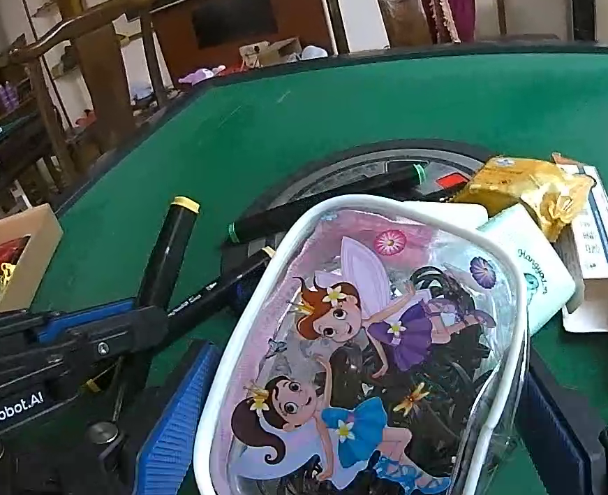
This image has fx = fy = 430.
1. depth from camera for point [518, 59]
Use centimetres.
48.8
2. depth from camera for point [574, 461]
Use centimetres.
6.2
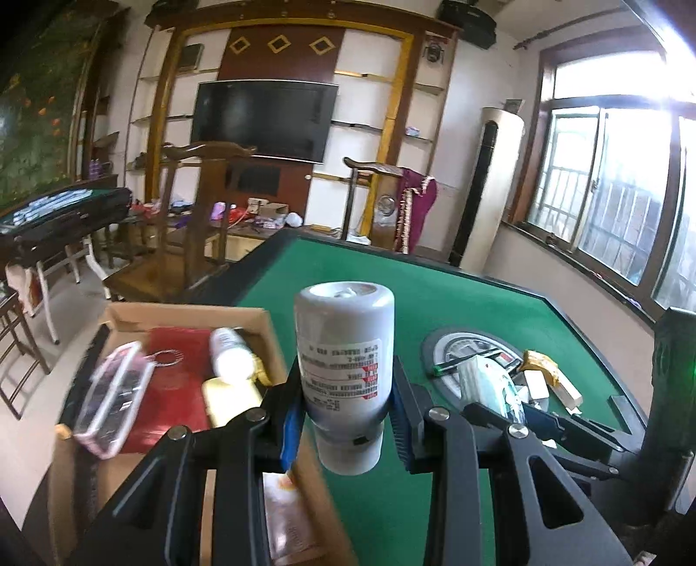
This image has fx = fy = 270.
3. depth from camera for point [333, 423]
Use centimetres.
8.3
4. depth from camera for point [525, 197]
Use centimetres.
173.6
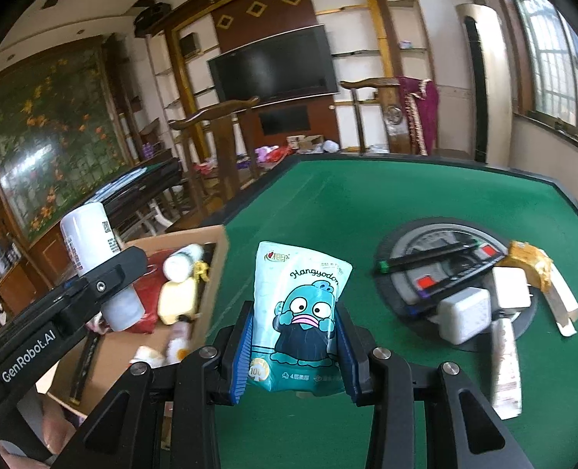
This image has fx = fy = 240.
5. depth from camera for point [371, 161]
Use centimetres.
59.7
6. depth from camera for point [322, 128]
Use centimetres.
212.4
